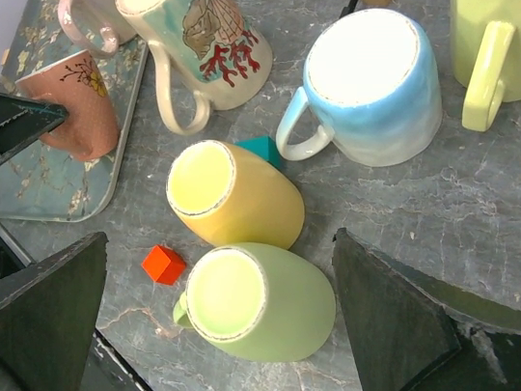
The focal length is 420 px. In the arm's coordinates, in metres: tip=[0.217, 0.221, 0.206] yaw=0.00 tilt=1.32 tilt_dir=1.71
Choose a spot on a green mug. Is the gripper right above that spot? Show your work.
Green mug: pixel (255, 303)
Spot straight below the gripper: (351, 305)
Gap right in the image ≈ -0.031 m
Gap up in the image ≈ -0.009 m
Image right, in the arm's axes = (cos(yaw), sin(yaw)) = (cos(0.00), sin(0.00)) = (1.000, 0.000)
Image up, in the arm's axes = (-sin(yaw), cos(yaw)) = (0.000, 1.000)
Move = gap right × image right + gap up × image up = -0.031 × (1.000, 0.000) + (-0.009) × (0.000, 1.000) = (-0.031, -0.009) m
Target = tip + move = (0.217, 0.221) + (-0.031, -0.009) = (0.186, 0.212) m
Length of the move = √((-0.031)² + (-0.009)²) = 0.032 m
Lined up (within 0.02 m)? 0.032 ≥ 0.02, so no
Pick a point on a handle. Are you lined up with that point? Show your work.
Handle: pixel (485, 88)
Spot straight below the gripper: (351, 305)
Gap right in the image ≈ 0.110 m
Gap up in the image ≈ 0.113 m
Image right, in the arm's axes = (cos(yaw), sin(yaw)) = (cos(0.00), sin(0.00)) = (1.000, 0.000)
Image up, in the arm's axes = (-sin(yaw), cos(yaw)) = (0.000, 1.000)
Move = gap right × image right + gap up × image up = 0.110 × (1.000, 0.000) + 0.113 × (0.000, 1.000) = (0.110, 0.113) m
Target = tip + move = (0.217, 0.221) + (0.110, 0.113) = (0.327, 0.334) m
Length of the move = √(0.110² + 0.113²) = 0.158 m
Lined up (within 0.02 m)? 0.158 ≥ 0.02, so no
